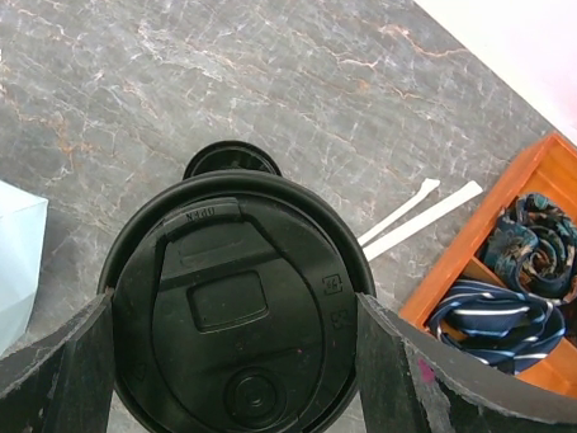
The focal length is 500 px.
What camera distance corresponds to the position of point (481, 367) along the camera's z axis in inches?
3.68

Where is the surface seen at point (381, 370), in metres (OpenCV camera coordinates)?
(0.022, 0.037, 0.120)

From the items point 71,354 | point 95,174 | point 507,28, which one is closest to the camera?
point 71,354

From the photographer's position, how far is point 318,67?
53.0cm

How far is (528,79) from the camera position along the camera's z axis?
58.3 cm

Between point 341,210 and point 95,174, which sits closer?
point 95,174

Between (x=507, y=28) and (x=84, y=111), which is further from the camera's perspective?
(x=507, y=28)

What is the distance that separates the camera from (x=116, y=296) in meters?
0.138

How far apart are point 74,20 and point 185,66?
11.6 centimetres

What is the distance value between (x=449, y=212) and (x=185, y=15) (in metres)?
0.334

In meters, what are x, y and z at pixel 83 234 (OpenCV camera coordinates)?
(-0.177, 0.015, 0.412)

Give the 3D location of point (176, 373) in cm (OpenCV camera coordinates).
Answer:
(-3.2, 4.5, 13.9)

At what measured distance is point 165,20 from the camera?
49.9 centimetres

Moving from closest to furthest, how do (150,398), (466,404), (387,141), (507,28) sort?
(466,404) → (150,398) → (387,141) → (507,28)

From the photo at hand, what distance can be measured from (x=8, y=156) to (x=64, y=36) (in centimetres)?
13.4

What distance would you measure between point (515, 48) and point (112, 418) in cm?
55.1

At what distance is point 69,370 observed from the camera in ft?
0.318

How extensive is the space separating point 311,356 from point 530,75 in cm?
54.5

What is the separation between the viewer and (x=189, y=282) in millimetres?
139

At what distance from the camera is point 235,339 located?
14.0 centimetres

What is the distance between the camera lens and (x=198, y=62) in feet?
1.620

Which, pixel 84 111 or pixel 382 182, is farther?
pixel 382 182

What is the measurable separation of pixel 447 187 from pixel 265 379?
42.4 centimetres
